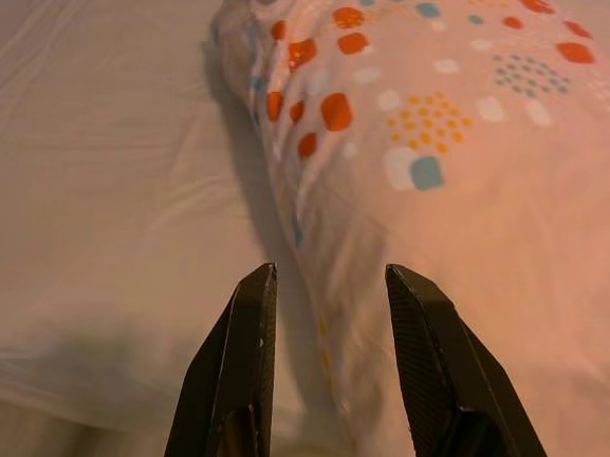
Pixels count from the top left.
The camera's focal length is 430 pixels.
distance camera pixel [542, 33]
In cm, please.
Depth: 37.2 centimetres.

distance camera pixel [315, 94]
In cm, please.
About 35.3 centimetres from the camera.

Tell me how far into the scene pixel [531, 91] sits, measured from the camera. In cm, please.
Pixel [531, 91] sits about 32.4 centimetres away.

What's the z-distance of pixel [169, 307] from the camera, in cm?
41.0 centimetres from the camera.

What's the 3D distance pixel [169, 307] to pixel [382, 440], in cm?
That's roughly 24.5 centimetres.

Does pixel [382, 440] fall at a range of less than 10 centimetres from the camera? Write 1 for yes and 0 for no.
0

